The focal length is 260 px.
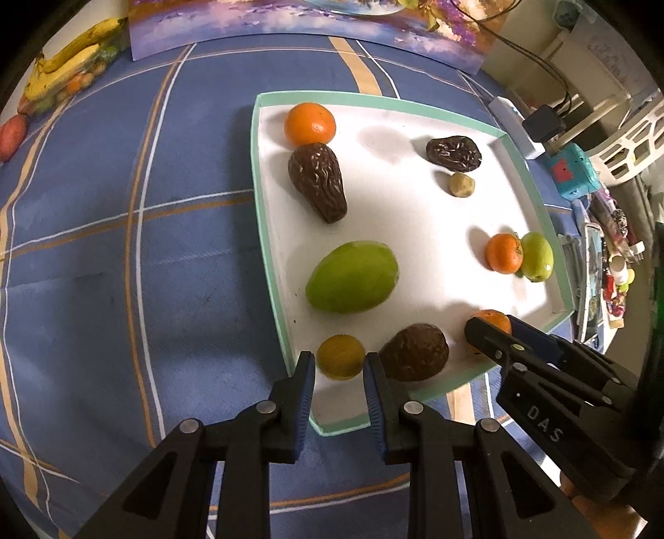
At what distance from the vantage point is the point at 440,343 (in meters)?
0.139

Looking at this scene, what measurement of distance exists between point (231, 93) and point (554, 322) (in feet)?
1.241

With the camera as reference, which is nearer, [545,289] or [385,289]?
[385,289]

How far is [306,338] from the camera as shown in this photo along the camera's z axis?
0.147m

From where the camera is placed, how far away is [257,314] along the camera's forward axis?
0.473 ft

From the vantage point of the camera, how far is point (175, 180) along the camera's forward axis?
5.69 inches

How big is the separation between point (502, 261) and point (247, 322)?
19.3 cm

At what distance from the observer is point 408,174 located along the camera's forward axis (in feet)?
0.624

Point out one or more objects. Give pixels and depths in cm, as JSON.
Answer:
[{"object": "dark avocado", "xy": [318, 181], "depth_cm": 14.3}, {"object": "tangerine", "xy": [309, 124], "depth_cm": 14.5}, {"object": "blue plaid cloth", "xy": [124, 248], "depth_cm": 12.8}, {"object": "small yellow-brown round fruit", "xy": [340, 356], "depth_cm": 12.1}, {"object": "large green mango", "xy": [353, 276], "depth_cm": 12.6}, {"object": "dark brown wrinkled fruit", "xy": [415, 352], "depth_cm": 13.4}]

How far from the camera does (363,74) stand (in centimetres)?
20.5

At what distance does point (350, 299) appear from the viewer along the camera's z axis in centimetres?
13.0

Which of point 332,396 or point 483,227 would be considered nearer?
point 332,396

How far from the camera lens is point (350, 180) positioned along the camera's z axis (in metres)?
0.174

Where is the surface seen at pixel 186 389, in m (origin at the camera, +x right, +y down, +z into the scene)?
(-0.088, 0.058, 0.124)

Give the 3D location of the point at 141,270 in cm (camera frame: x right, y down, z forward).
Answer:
(-12.5, -1.4, 12.9)

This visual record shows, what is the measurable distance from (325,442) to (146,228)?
0.182 meters

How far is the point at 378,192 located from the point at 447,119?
133 mm

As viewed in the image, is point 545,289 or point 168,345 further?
point 545,289
